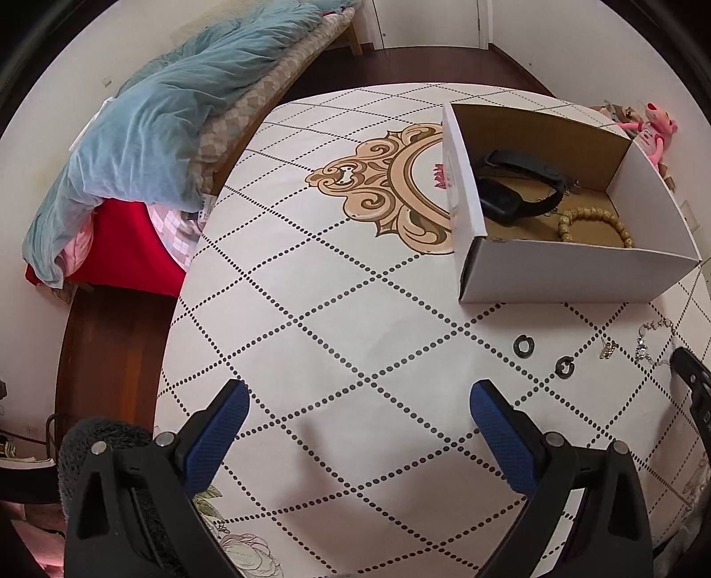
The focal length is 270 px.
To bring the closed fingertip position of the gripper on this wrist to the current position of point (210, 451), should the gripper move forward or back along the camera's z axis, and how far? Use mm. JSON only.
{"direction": "back", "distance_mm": 58}

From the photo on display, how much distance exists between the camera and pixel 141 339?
0.78m

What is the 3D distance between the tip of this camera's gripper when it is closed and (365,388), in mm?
28

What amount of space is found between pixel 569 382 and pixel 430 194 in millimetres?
170

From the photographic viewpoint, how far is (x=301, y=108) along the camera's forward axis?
1.007 feet

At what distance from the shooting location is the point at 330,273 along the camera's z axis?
18.8cm

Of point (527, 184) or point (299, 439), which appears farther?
point (527, 184)

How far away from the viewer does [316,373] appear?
0.16 meters

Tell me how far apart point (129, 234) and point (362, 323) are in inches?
19.10

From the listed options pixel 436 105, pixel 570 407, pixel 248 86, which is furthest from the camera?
pixel 248 86

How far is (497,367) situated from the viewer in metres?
0.14

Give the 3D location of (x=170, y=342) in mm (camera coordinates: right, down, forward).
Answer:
(-164, 35, 196)

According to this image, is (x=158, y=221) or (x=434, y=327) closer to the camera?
(x=434, y=327)

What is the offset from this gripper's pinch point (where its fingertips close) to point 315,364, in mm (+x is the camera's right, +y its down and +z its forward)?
(-26, 4, 34)

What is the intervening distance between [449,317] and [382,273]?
0.174ft

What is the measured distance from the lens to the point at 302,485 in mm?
136

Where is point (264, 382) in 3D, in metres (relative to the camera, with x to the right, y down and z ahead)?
(-0.061, 0.052, 0.166)

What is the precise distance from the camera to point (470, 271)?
12.4cm

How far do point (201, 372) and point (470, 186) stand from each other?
0.698 ft

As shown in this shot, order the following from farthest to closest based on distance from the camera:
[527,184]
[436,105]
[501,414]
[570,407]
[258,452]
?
1. [436,105]
2. [527,184]
3. [258,452]
4. [570,407]
5. [501,414]

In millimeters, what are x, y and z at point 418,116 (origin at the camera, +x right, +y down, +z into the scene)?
(67, -208, 248)

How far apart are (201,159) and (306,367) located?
0.41 meters

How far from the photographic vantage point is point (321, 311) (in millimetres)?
177

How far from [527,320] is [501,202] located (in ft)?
0.28

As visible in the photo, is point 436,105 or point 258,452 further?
point 436,105

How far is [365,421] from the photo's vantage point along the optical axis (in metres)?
0.15

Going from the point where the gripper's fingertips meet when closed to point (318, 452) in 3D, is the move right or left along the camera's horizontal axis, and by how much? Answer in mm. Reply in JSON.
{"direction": "left", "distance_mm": 23}
